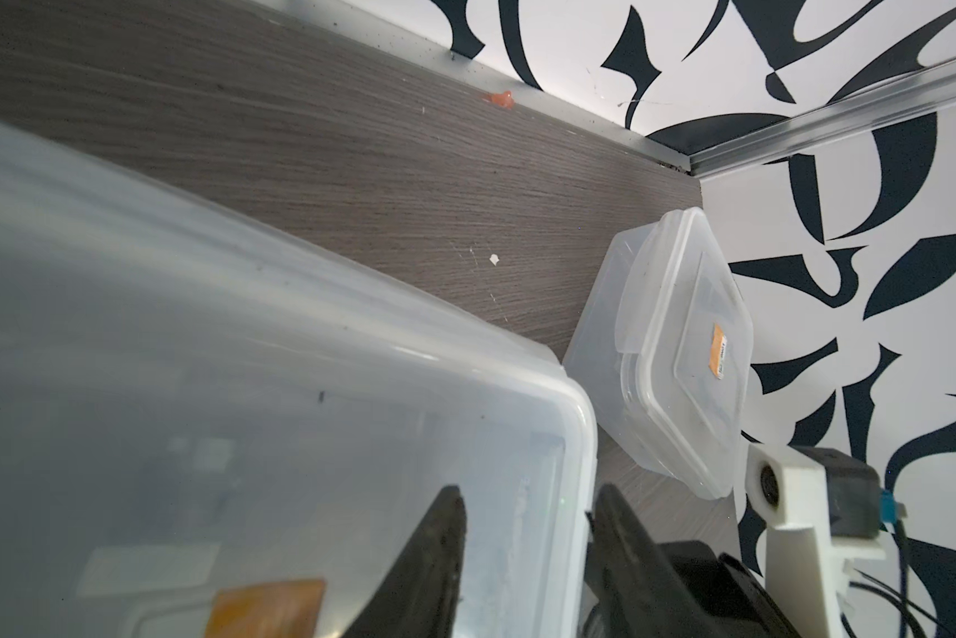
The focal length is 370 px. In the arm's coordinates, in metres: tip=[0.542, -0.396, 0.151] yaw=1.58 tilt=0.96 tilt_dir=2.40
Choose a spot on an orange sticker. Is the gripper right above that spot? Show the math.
Orange sticker: at (718, 349)
Going straight down, the gripper lands at: (343, 440)
Offset right in the picture ~ 0.262 m
Offset up in the picture ~ 0.047 m
Picture right, in the arm's axes = (cos(yaw), sin(yaw)) = (cos(1.58), sin(1.58)) = (-0.009, 1.000)
Picture up, in the arm's axes = (-sin(yaw), cos(yaw)) = (-1.000, -0.009)
Move = offset right * picture right + offset up * picture up = 0.262 * (-0.009, 1.000) + 0.047 * (-1.000, -0.009) = (-0.049, 0.262) m
New position = tip + move = (0.542, -0.396) + (-0.049, 0.262) = (0.493, -0.134) m
Distance to move = sqrt((-0.049)**2 + 0.262**2) = 0.267 m
Lined up (within 0.02 m)? 0.267 >= 0.02, so no
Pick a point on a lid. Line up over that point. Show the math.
Lid: at (685, 326)
Going straight down, the gripper lands at: (343, 440)
Offset right in the picture ~ 0.204 m
Offset up in the picture ~ 0.061 m
Picture right, in the arm's axes = (cos(yaw), sin(yaw)) = (cos(1.58), sin(1.58)) = (-0.009, 1.000)
Picture up, in the arm's axes = (-sin(yaw), cos(yaw)) = (-1.000, -0.009)
Move = offset right * picture right + offset up * picture up = 0.204 * (-0.009, 1.000) + 0.061 * (-1.000, -0.009) = (-0.063, 0.203) m
New position = tip + move = (0.542, -0.396) + (-0.063, 0.203) = (0.479, -0.193) m
Distance to move = sqrt((-0.063)**2 + 0.203**2) = 0.213 m
Lined up already (within 0.02 m)? 0.213 >= 0.02, so no
